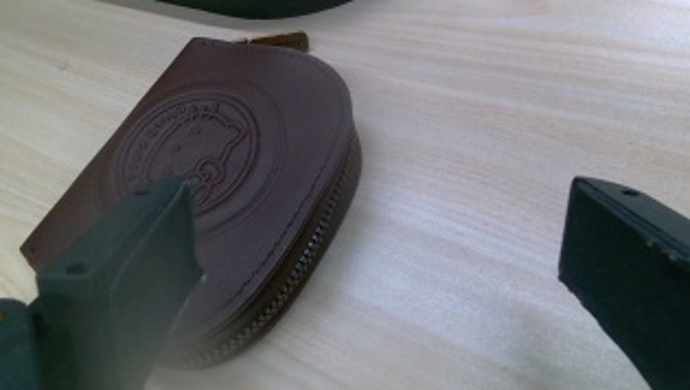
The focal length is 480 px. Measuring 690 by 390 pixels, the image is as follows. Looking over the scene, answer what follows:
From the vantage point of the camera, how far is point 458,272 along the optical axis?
0.146 m

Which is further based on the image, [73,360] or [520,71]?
[520,71]

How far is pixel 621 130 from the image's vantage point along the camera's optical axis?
0.509 feet

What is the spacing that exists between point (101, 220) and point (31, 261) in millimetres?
89

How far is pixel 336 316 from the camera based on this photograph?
5.80 inches

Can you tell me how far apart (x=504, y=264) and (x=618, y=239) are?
0.211 ft

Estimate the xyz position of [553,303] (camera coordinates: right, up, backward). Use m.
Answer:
(0.059, -0.030, -0.137)

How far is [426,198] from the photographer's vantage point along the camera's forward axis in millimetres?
159

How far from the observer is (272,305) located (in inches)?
5.41

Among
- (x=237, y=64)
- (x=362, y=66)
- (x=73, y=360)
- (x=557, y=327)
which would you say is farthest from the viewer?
(x=362, y=66)

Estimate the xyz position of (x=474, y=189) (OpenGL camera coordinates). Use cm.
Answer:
(4.2, 0.2, -15.7)

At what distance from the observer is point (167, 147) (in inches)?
6.14

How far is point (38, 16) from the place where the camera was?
0.827 feet

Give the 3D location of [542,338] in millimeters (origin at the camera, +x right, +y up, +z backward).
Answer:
(54, -39, -133)

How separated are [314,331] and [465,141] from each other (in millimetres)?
81

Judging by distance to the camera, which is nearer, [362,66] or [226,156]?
[226,156]

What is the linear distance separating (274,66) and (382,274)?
0.080m

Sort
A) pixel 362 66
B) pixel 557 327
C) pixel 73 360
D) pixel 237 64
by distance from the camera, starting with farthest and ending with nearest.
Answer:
pixel 362 66, pixel 237 64, pixel 557 327, pixel 73 360

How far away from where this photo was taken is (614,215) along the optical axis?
8.2 cm

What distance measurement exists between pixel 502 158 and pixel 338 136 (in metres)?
0.056

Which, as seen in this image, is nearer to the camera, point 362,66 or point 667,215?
point 667,215

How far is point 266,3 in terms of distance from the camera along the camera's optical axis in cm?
20.2

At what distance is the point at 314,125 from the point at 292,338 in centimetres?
6.6
